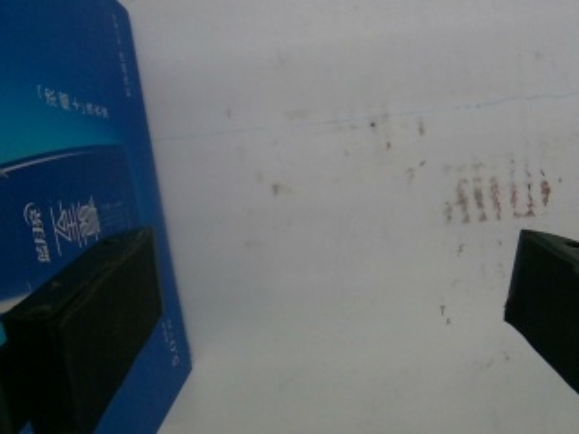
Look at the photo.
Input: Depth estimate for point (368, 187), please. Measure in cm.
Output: 26.3 cm.
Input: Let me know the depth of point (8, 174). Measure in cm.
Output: 12.6 cm.
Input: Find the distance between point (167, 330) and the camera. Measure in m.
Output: 0.249 m.
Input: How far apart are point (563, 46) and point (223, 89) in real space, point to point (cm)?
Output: 22.0 cm.
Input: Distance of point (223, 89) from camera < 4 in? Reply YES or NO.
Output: NO.
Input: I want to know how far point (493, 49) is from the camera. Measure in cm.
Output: 24.8 cm.
